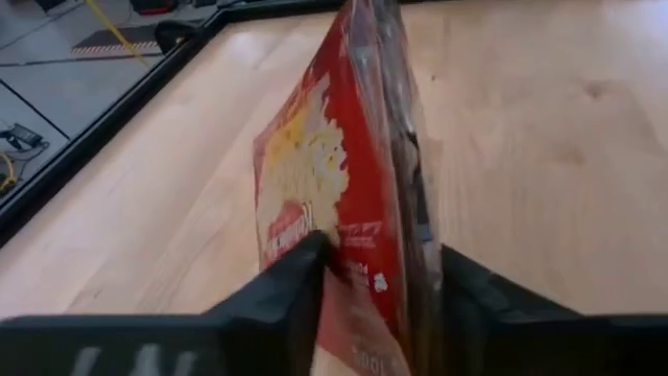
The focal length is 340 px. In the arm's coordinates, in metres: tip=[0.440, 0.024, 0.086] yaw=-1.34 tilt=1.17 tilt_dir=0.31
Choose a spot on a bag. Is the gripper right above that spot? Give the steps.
Bag: at (344, 157)
Where the gripper would land: (368, 250)
Offset right in the image ~ -0.002 m
Offset up in the image ~ 0.009 m
Image right, in the arm's axes = (cos(yaw), sin(yaw)) = (cos(-1.34), sin(-1.34)) = (0.229, -0.973)
Image up, in the arm's axes = (-sin(yaw), cos(yaw)) = (0.973, 0.229)
Move = offset right * image right + offset up * image up = -0.002 * (0.229, -0.973) + 0.009 * (0.973, 0.229) = (0.008, 0.004) m
Target = tip + move = (0.440, 0.024) + (0.008, 0.004) = (0.448, 0.028) m
Distance to move = sqrt(0.008**2 + 0.004**2) = 0.009 m
Lined up (within 0.02 m)? 0.009 < 0.02, so yes
